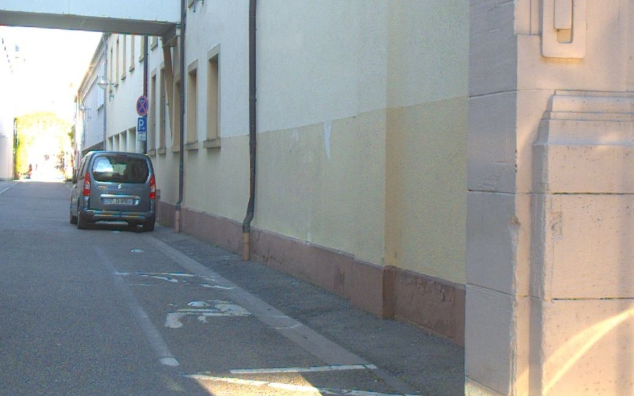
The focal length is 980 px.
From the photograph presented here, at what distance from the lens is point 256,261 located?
1396cm

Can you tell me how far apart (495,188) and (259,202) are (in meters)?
10.6

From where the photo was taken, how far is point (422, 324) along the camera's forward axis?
26.0 feet

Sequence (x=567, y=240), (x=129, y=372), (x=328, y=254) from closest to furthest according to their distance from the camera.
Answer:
(x=567, y=240), (x=129, y=372), (x=328, y=254)

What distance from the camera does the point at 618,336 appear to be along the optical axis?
11.4ft

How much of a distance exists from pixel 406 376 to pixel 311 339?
1.60 metres

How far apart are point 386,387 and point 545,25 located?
3.14 m

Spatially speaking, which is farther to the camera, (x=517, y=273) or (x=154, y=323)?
(x=154, y=323)

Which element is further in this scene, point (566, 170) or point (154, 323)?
point (154, 323)

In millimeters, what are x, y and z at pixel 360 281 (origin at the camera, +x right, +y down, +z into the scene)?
(402, 734, 9190)

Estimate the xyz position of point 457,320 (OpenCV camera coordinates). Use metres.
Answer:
(1.01, 0.84, 7.20)

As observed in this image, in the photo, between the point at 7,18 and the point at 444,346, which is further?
the point at 7,18

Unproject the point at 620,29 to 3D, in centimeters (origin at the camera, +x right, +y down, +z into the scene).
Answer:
(108, -58, 355)

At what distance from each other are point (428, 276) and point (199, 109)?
12643 millimetres

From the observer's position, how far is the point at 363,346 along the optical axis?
7.32 metres

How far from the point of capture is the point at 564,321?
3.41 m

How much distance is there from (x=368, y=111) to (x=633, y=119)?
18.5 feet

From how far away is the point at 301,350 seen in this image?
7.25 meters

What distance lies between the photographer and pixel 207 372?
631cm

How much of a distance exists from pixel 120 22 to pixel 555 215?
63.8 feet

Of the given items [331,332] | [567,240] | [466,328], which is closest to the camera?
[567,240]

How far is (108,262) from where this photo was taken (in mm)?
13813

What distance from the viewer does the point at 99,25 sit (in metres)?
22.3
